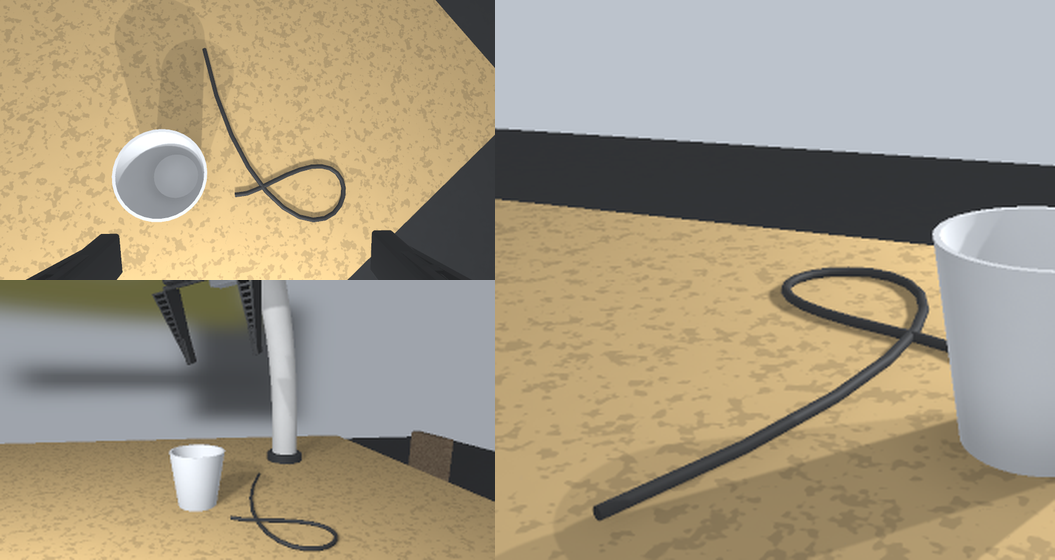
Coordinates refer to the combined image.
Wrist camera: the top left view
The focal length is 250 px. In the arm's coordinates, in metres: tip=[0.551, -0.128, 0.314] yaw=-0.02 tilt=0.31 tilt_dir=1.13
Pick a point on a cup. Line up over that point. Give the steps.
Cup: at (160, 176)
Going straight down, the gripper lands at: (227, 201)
Offset right in the image ≈ -0.089 m
Offset up in the image ≈ 0.035 m
Image right, in the arm's axes = (cos(yaw), sin(yaw)) = (cos(-0.02), sin(-0.02)) = (1.000, -0.020)
Image up, in the arm's axes = (-sin(yaw), cos(yaw)) = (0.020, 1.000)
Move = offset right × image right + offset up × image up = -0.089 × (1.000, -0.020) + 0.035 × (0.020, 1.000) = (-0.088, 0.037) m
Goal = tip + move = (0.551, -0.128) + (-0.088, 0.037) = (0.463, -0.091) m
Length of the move = √((-0.088)² + 0.037²) = 0.095 m
Already lined up (within 0.02 m)? 0.095 ≥ 0.02, so no
